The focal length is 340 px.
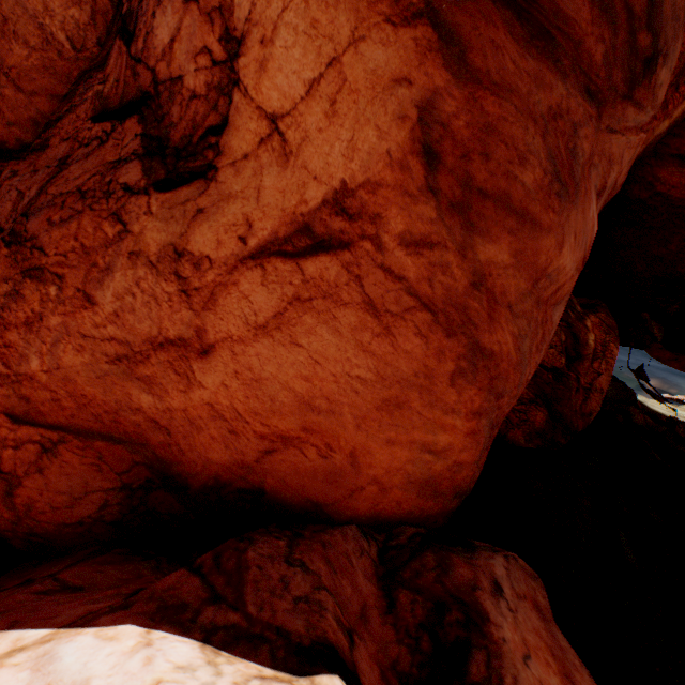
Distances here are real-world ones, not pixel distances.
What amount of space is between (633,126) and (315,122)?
8553 mm

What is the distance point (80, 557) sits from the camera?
7.53 m

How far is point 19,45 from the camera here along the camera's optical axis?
964 cm

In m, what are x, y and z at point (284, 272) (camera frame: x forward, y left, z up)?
(6.70, 1.14, 1.37)

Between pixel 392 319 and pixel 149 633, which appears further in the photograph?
pixel 392 319

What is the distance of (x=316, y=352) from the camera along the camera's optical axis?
22.4 ft

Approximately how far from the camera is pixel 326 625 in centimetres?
477

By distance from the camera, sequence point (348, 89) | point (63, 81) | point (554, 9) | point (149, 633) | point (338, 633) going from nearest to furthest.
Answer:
point (149, 633), point (338, 633), point (348, 89), point (554, 9), point (63, 81)

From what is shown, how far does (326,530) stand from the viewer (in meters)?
7.45

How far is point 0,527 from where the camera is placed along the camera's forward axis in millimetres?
7594

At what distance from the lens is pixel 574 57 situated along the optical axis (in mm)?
7316

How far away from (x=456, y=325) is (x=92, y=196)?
842 cm

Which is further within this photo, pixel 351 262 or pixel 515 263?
pixel 515 263

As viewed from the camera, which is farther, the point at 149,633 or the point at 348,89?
the point at 348,89

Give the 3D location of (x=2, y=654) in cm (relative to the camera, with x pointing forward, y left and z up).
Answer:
(363, 360, -330)

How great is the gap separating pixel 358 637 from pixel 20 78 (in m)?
16.1

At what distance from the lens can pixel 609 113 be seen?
8.34 metres

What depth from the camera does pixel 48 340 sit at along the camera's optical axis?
23.8 ft

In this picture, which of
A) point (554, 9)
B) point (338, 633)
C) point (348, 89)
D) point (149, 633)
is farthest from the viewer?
point (554, 9)

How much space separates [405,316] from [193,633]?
19.1ft

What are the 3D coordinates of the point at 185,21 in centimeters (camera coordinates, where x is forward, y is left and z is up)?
(714, 327, 668)

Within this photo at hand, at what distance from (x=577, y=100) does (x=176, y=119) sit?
8.82 metres

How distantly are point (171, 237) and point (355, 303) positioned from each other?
13.0ft
